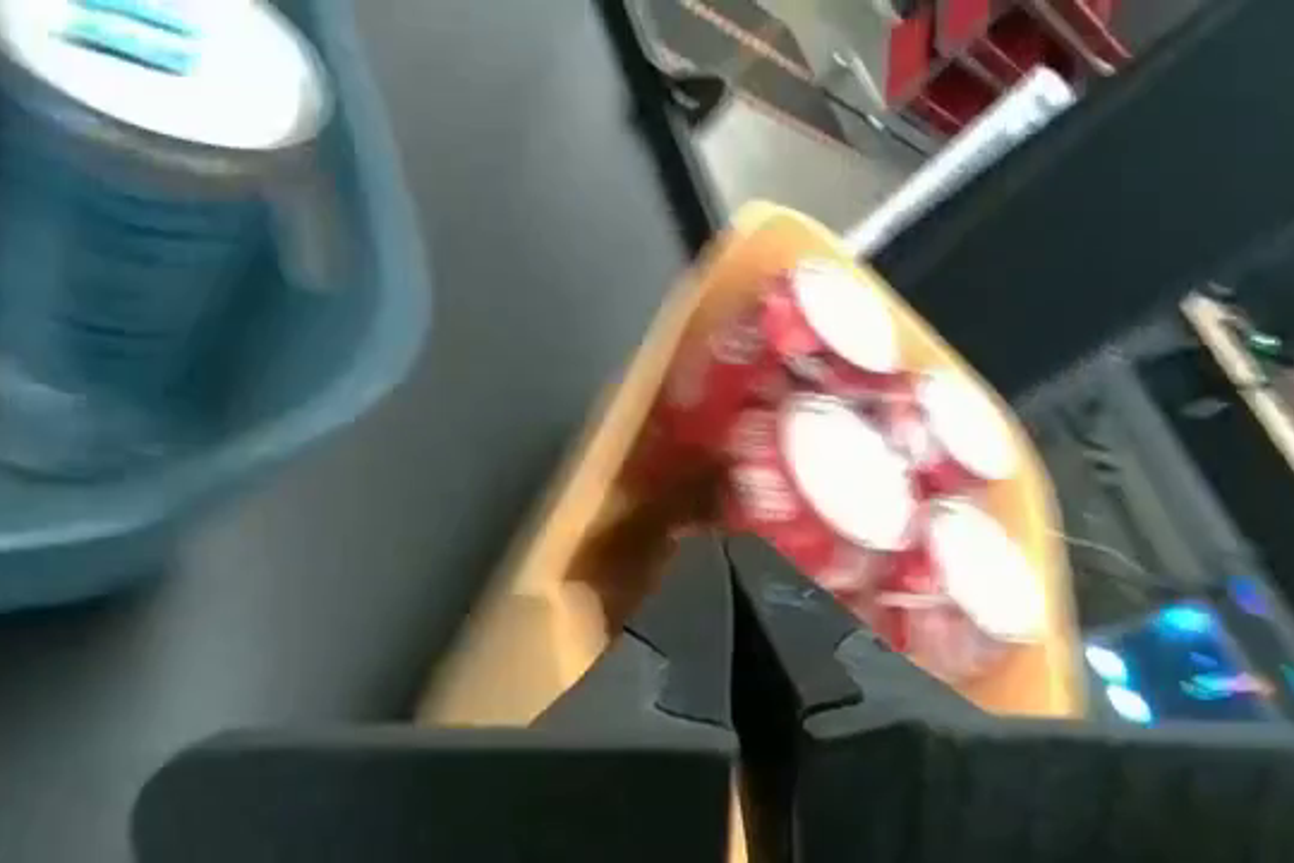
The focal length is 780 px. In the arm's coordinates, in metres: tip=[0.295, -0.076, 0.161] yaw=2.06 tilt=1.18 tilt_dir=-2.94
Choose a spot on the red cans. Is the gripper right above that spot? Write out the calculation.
Red cans: at (863, 468)
Where the gripper would land: (326, 829)
Gap right in the image ~ 0.103 m
Gap up in the image ~ 0.093 m
Image right, in the arm's axes = (cos(yaw), sin(yaw)) = (cos(2.06), sin(2.06)) = (-0.470, 0.883)
Image up, in the arm's axes = (-sin(yaw), cos(yaw)) = (-0.883, -0.470)
Move = gap right * image right + gap up * image up = 0.103 * (-0.470, 0.883) + 0.093 * (-0.883, -0.470) = (-0.131, 0.047) m
Target = tip + move = (0.295, -0.076) + (-0.131, 0.047) = (0.164, -0.029) m
Length of the move = sqrt((-0.131)**2 + 0.047**2) = 0.139 m
Lined up (within 0.02 m)? 0.139 >= 0.02, so no
